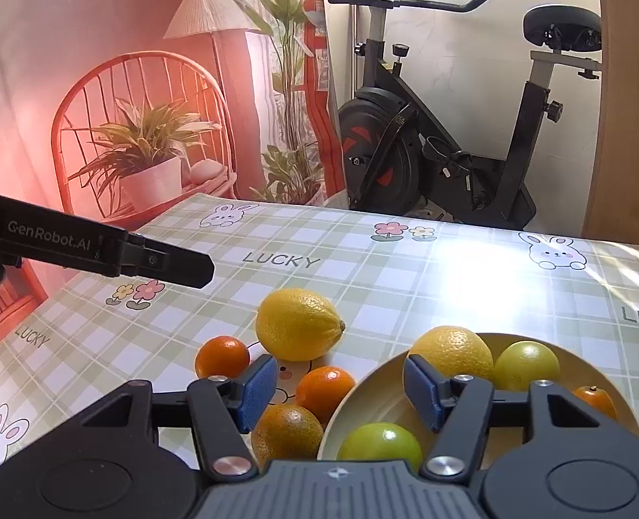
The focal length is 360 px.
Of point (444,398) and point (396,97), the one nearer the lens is point (444,398).
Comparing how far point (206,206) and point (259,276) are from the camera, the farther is point (206,206).
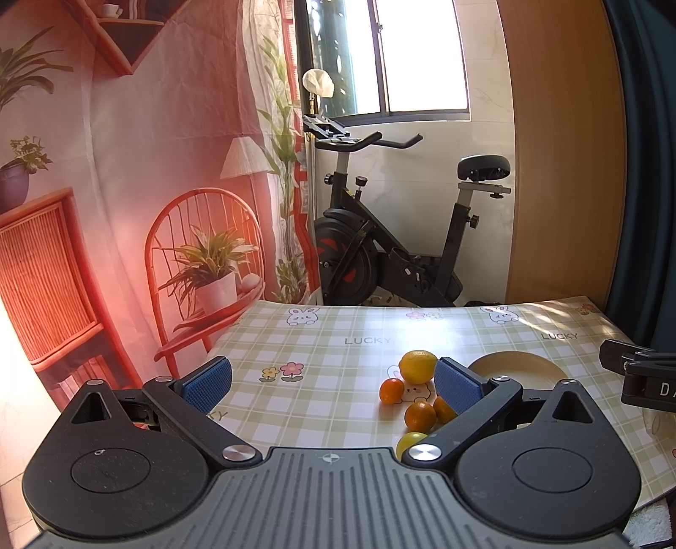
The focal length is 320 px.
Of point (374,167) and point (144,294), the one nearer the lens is point (144,294).
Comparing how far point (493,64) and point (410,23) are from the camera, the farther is point (410,23).
